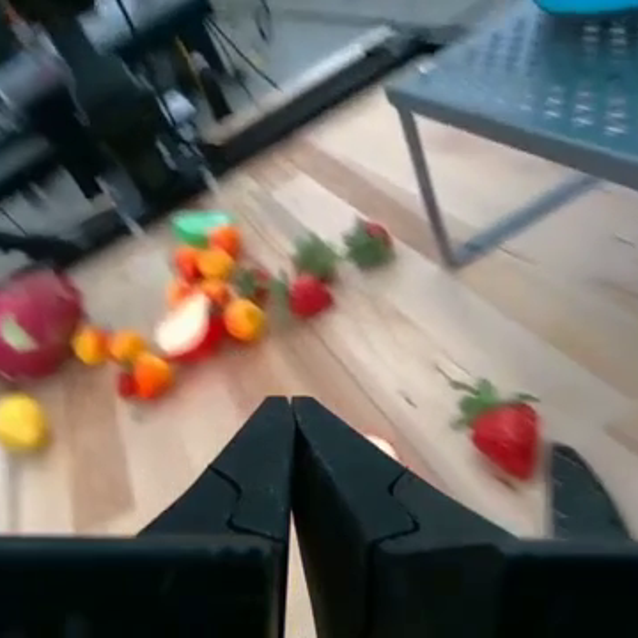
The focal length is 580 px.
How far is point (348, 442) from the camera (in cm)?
8.2
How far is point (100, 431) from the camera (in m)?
0.45
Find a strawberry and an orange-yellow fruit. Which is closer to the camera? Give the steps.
Strawberry: pixel (502, 417), depth ≈ 27.0 cm
Orange-yellow fruit: pixel (245, 319), depth ≈ 43.3 cm
Compare the depths: 27.0 < 43.3
Answer: strawberry
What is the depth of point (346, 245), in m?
0.48
